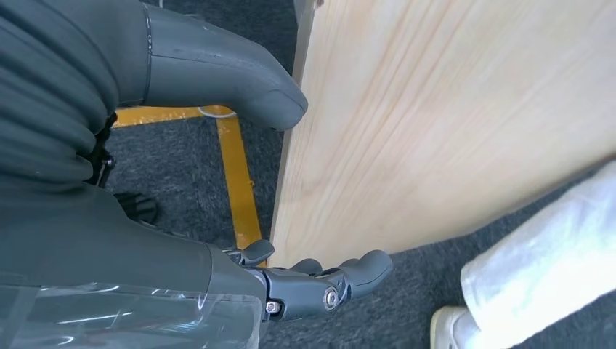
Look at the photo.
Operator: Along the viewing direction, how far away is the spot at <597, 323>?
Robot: Around 86.9 cm
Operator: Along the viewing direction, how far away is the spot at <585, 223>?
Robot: Around 50.4 cm
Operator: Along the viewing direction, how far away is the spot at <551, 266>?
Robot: Around 53.4 cm
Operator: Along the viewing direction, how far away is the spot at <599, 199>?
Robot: Around 49.5 cm
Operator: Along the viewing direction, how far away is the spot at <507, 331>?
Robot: Around 58.7 cm
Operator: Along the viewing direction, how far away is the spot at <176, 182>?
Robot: Around 77.6 cm
